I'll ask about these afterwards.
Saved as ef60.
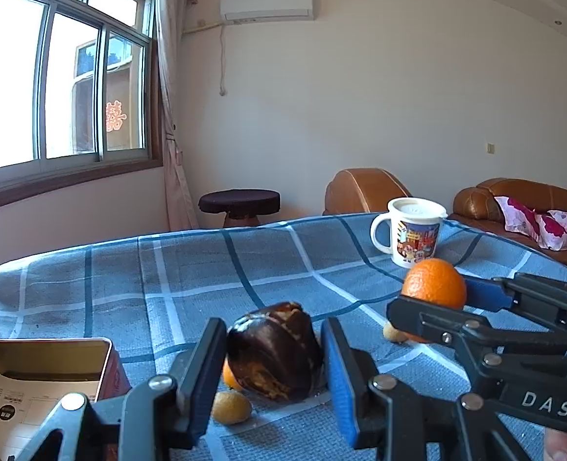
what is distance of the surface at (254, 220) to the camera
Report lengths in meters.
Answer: 2.2
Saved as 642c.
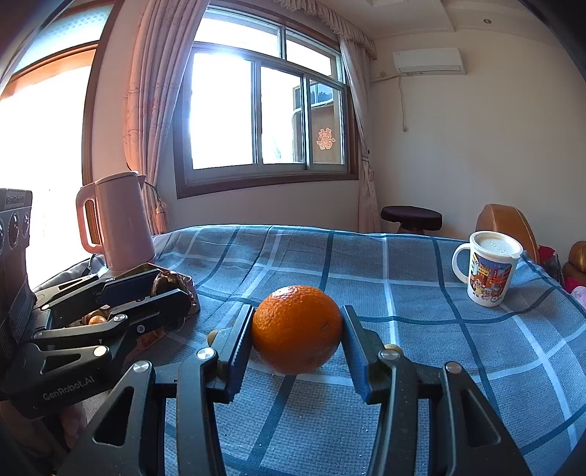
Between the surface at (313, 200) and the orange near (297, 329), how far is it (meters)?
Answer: 1.9
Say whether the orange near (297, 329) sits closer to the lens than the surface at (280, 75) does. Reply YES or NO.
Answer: YES.
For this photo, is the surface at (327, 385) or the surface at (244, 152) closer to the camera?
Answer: surface at (327, 385)
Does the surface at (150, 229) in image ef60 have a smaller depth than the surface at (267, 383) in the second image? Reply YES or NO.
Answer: NO.
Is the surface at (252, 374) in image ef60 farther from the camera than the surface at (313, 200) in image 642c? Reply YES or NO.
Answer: NO.
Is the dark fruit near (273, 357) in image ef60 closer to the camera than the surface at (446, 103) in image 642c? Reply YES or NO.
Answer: YES.
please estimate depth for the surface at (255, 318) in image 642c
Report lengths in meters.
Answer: 0.1
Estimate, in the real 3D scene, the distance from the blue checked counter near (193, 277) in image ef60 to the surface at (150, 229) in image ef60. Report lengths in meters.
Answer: 1.9
